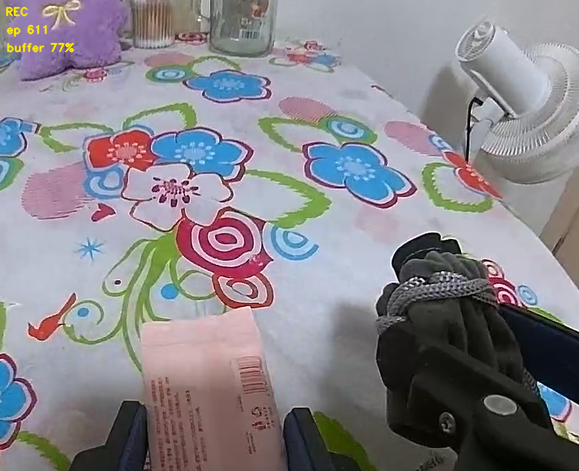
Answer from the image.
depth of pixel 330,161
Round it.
31 cm
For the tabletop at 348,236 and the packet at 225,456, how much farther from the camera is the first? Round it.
14 cm
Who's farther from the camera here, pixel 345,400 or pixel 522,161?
pixel 522,161
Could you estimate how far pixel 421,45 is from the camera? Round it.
72 cm
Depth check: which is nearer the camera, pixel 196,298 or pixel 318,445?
pixel 318,445
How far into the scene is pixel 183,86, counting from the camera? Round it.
39 cm
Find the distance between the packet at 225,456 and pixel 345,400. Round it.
7 cm
